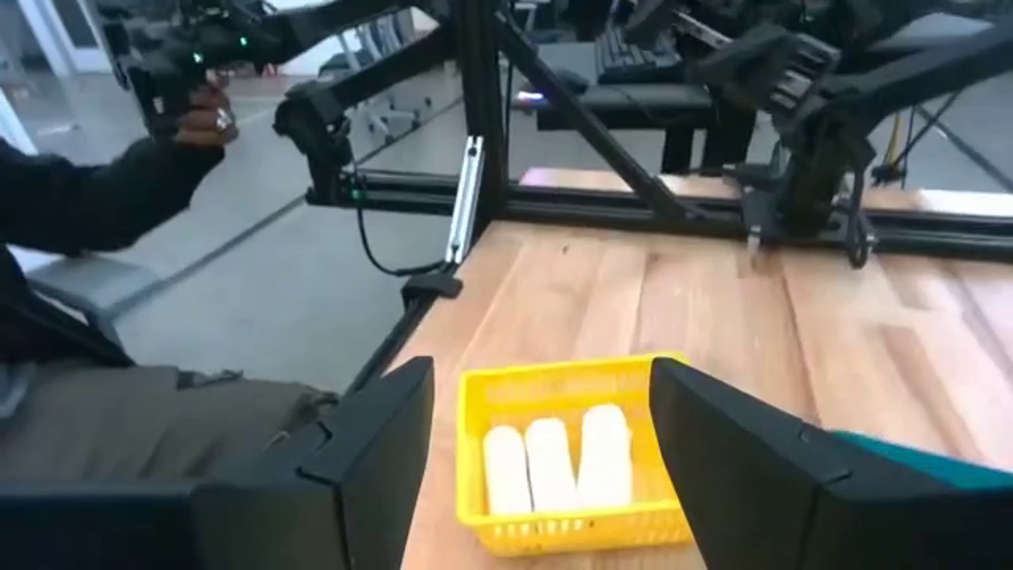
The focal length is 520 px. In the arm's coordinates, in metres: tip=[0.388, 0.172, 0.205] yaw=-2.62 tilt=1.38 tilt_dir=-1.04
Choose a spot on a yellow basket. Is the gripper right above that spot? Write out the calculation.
Yellow basket: at (475, 415)
Spot straight below the gripper: below the image
Error right in the image ≈ -0.040 m
Error up in the image ≈ 0.164 m
Image right, in the arm's axes = (cos(yaw), sin(yaw)) = (cos(-2.62), sin(-2.62)) = (-0.867, -0.498)
Image up, in the arm's axes = (-sin(yaw), cos(yaw)) = (0.498, -0.867)
Move = error right × image right + error up × image up = -0.040 × (-0.867, -0.498) + 0.164 × (0.498, -0.867) = (0.116, -0.122) m
Target = tip + move = (0.388, 0.172) + (0.116, -0.122) = (0.504, 0.050) m
Distance to move = √(0.116² + (-0.122)²) = 0.168 m
Lined up (within 0.02 m)? 0.168 ≥ 0.02, so no
